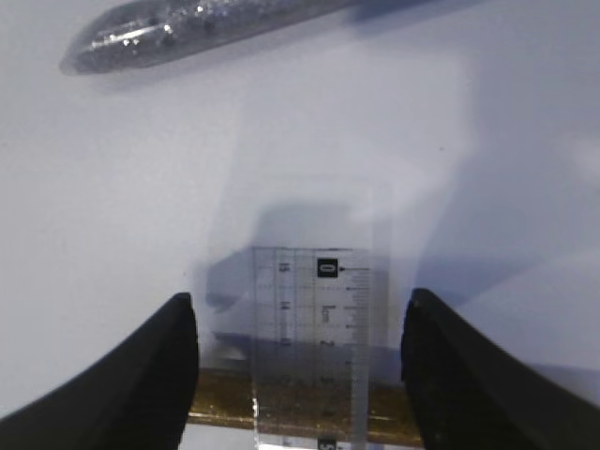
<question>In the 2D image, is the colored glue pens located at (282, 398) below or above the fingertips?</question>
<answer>below</answer>
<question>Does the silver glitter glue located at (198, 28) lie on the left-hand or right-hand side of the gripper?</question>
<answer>left</answer>
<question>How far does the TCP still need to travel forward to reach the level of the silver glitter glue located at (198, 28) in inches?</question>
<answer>0.5</answer>
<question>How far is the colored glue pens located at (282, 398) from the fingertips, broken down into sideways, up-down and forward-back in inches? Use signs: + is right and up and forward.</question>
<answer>-0.2, -1.0, -0.3</answer>
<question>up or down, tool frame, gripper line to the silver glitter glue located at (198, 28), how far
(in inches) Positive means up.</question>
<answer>+2.6</answer>
